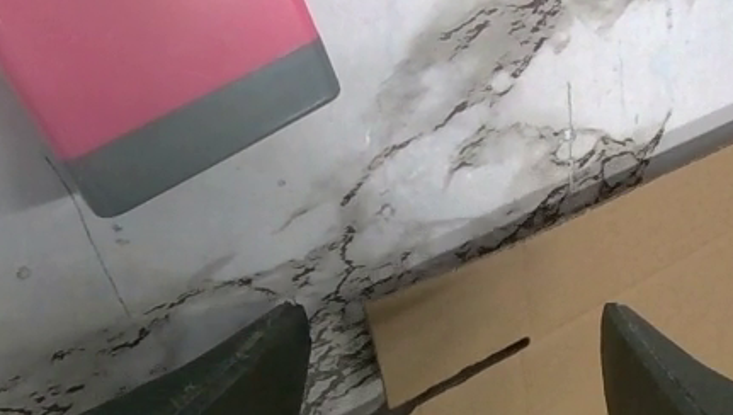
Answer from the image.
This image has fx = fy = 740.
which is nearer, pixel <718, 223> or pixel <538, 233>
pixel <538, 233>

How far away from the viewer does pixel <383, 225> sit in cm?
16.1 cm

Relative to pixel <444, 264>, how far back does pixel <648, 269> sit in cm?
2.6 cm

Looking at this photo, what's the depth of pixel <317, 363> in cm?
16.2 cm

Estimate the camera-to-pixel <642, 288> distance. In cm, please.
19.8 cm

